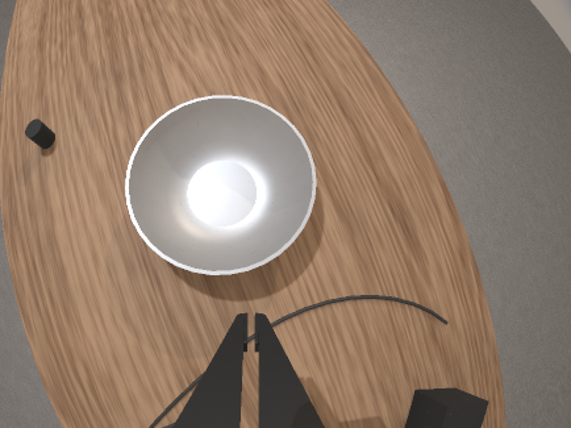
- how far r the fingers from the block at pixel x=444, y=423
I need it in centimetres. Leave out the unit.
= 23
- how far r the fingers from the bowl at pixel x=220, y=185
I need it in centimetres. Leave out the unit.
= 18
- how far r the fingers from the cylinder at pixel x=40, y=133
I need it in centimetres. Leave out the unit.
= 30
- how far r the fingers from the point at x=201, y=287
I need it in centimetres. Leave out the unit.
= 15
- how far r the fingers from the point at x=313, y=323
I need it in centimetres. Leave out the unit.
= 16
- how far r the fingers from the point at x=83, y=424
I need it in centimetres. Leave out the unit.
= 26
